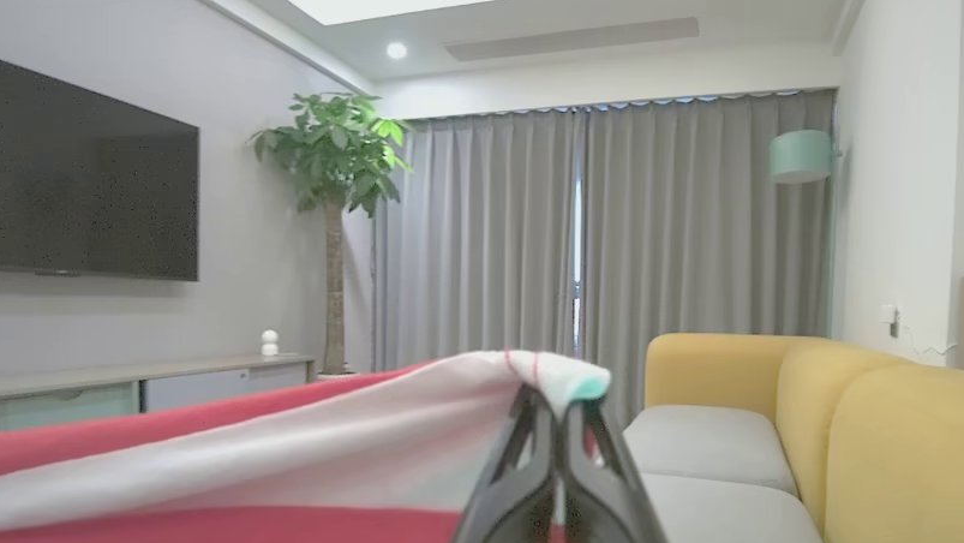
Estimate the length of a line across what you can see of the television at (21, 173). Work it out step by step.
True span: about 69.7 cm
Endpoints: (16, 269), (27, 70)
Apparent span = sqrt((27 - 16)^2 + (269 - 70)^2) = 199 px
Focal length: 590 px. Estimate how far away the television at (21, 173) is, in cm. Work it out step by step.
Depth = focal length * true span / apparent span = 590 * 69.7 / 199 = 206.6 cm
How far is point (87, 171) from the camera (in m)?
2.206
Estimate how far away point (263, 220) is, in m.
3.201
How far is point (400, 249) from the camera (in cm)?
409.7
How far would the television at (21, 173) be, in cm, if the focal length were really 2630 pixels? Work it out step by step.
Depth = focal length * true span / apparent span = 2630 * 69.7 / 199 = 921.2 cm
